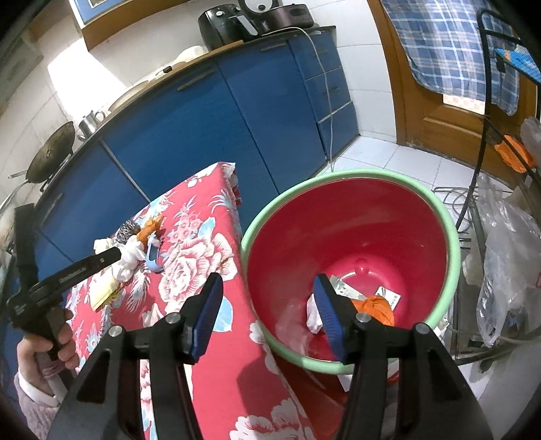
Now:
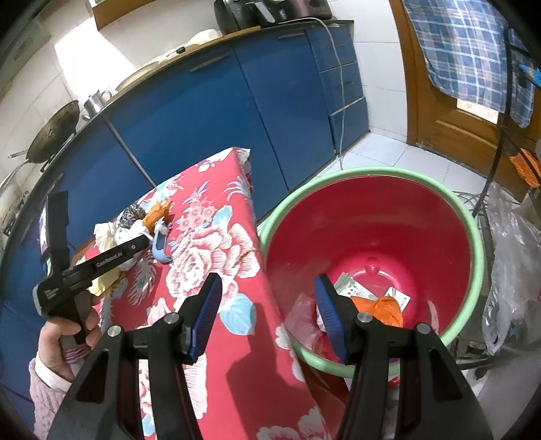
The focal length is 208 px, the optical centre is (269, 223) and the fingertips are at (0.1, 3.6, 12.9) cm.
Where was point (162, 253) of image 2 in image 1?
[154, 263]
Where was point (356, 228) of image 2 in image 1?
[340, 231]
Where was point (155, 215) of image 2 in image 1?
[147, 229]
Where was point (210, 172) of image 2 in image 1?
[197, 187]
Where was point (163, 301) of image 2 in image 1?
[156, 306]
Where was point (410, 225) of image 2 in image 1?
[394, 225]
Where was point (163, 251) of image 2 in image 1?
[155, 262]
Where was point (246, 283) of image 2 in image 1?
[226, 285]
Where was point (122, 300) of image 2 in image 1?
[120, 308]
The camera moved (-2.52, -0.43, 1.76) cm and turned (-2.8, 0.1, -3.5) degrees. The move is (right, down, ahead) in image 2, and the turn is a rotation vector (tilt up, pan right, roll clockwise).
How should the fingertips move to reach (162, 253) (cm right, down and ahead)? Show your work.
Match in image 1: (154, 263)
Lens distortion: too large to triangulate
Estimated depth ≈ 22.2 cm
Right of the camera ≈ -12.7 cm
Down from the camera ≈ 3.5 cm
From the fingertips = (right, down, depth) - fingertips = (-12.7, 3.5, 22.2) - (0.1, 3.6, 12.9) = (-12.8, -0.1, 9.3) cm
Would the fingertips close on that exact spot? no
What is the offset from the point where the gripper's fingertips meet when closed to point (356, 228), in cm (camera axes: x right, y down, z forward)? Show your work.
Match in image 1: (340, 231)
Lens distortion: too large to triangulate
Estimated depth ≈ 32.9 cm
Right of the camera ≈ 14.7 cm
Down from the camera ≈ 0.8 cm
From the fingertips = (right, down, depth) - fingertips = (14.7, 0.8, 32.9) - (0.1, 3.6, 12.9) = (14.6, -2.8, 20.0) cm
Would the fingertips close on that exact spot? no
